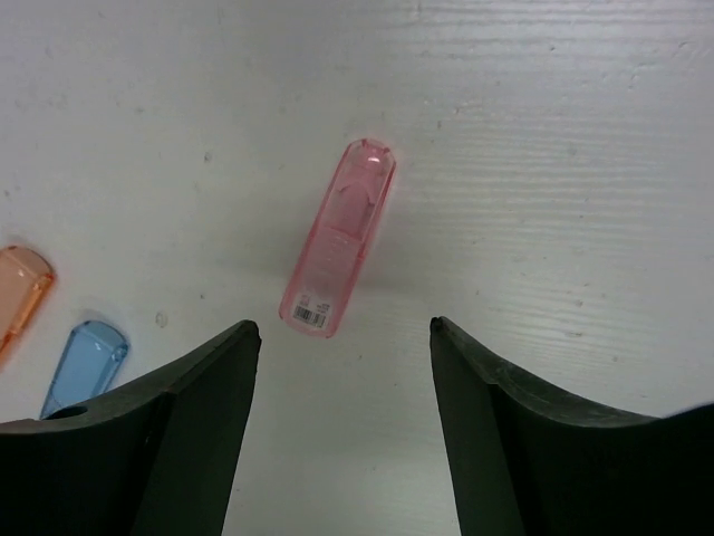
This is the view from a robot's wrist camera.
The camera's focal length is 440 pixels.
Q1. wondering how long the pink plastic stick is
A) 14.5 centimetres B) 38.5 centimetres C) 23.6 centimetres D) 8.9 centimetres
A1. D)

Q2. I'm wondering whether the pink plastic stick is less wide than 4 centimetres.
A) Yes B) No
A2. A)

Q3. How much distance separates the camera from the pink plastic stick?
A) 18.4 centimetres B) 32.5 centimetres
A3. A)

